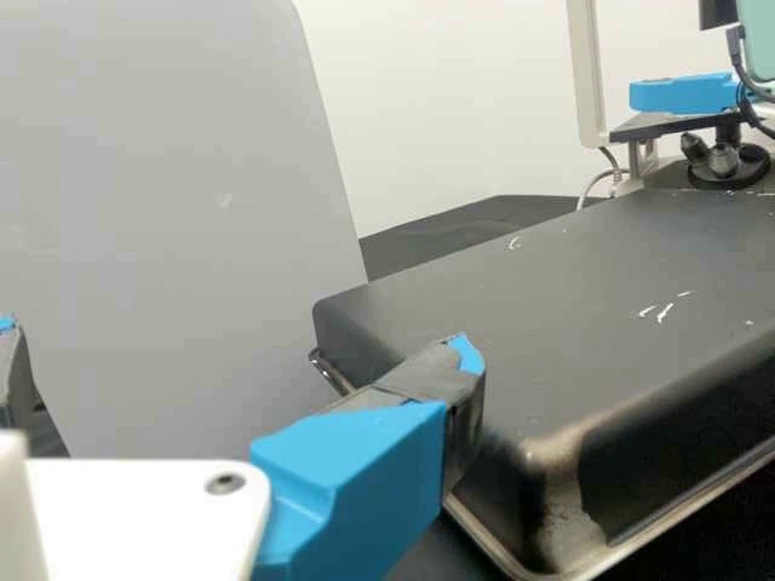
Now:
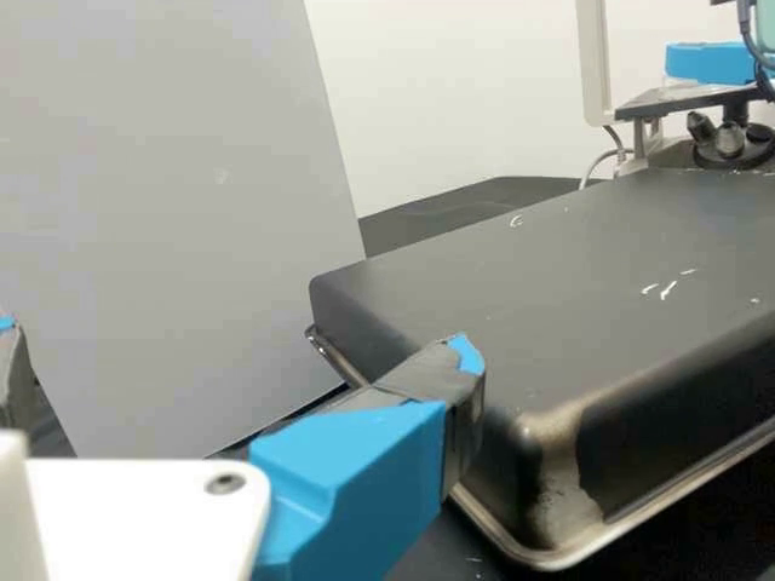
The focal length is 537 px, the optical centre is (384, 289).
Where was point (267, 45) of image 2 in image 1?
[269, 76]
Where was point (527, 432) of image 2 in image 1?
[529, 457]
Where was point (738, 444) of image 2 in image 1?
[738, 465]
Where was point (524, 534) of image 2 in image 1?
[528, 557]
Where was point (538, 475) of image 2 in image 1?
[541, 499]
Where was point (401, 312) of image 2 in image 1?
[403, 335]
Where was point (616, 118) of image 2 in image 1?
[611, 139]
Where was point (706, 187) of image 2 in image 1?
[701, 207]
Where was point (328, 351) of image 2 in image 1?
[332, 374]
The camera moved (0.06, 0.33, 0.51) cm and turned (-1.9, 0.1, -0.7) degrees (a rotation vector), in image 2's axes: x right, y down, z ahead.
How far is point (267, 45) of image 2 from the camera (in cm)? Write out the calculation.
Same point in image 1: (269, 76)
Lens distortion: small
With the camera's turn undone = (269, 76) rotated by (1.9, -0.1, 0.7) degrees = (269, 54)
Disparity in y = 54 - 45 = 9 px, too small to triangulate
Estimated depth ≈ 38.8 cm
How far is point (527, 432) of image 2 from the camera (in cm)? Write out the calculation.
Same point in image 1: (529, 457)
Lens distortion: small
With the camera's turn undone = (529, 457) rotated by (1.9, -0.1, 0.7) degrees = (525, 439)
Disparity in y = 439 - 432 = 7 px, too small to triangulate
Estimated depth ≈ 17.9 cm
